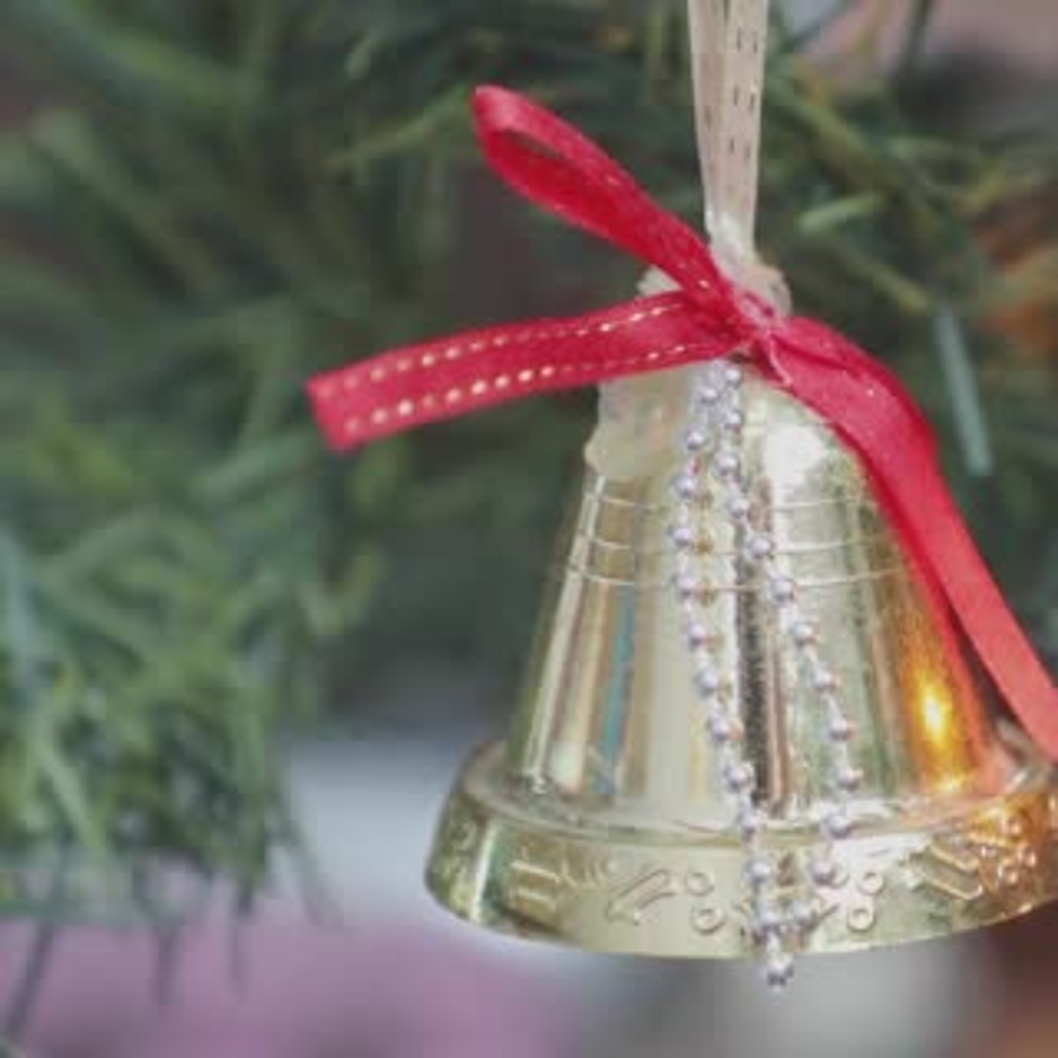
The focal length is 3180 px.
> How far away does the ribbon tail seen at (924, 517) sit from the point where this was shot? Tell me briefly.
Approximately 24.2 centimetres.
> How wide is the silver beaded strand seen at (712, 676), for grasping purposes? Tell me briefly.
About 0.2 centimetres across.
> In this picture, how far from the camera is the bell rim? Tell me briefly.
Estimated at 23.5 centimetres.
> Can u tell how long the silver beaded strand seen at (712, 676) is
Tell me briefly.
I'd say 4.6 centimetres.
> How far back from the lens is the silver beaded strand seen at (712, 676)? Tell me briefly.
Approximately 23.7 centimetres.
